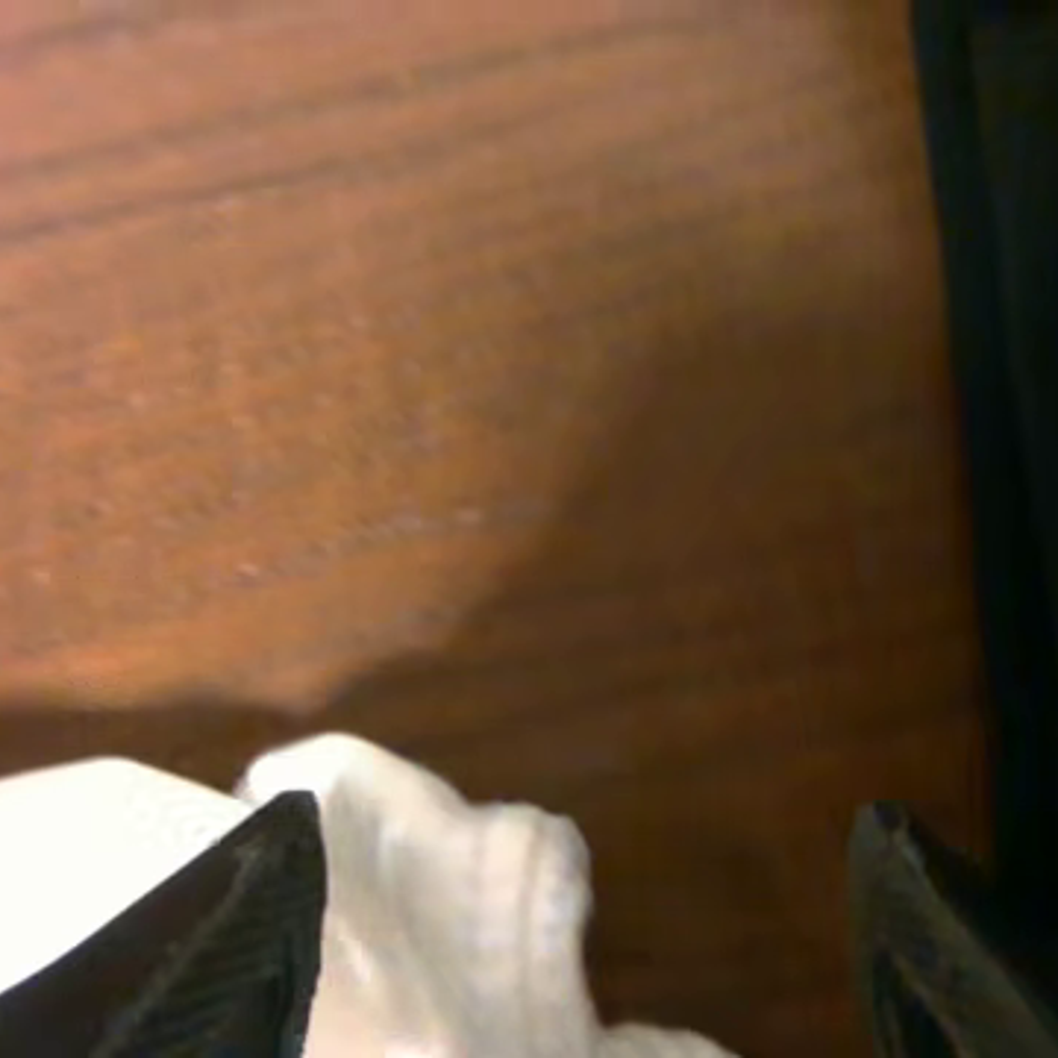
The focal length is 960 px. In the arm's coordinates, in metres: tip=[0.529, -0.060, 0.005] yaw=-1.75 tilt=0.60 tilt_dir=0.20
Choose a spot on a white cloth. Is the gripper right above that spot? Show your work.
White cloth: pixel (439, 865)
Where the gripper would land: (616, 846)
Gap right in the image ≈ -0.017 m
Gap up in the image ≈ -0.001 m
Image right, in the arm's axes = (cos(yaw), sin(yaw)) = (cos(-1.75), sin(-1.75)) = (-0.178, -0.984)
Image up, in the arm's axes = (-sin(yaw), cos(yaw)) = (0.984, -0.178)
Move = gap right × image right + gap up × image up = -0.017 × (-0.178, -0.984) + (-0.001) × (0.984, -0.178) = (0.002, 0.017) m
Goal = tip + move = (0.529, -0.060) + (0.002, 0.017) = (0.531, -0.043) m
Length of the move = √(0.002² + 0.017²) = 0.017 m
Lined up (within 0.02 m)? 0.017 < 0.02, so yes
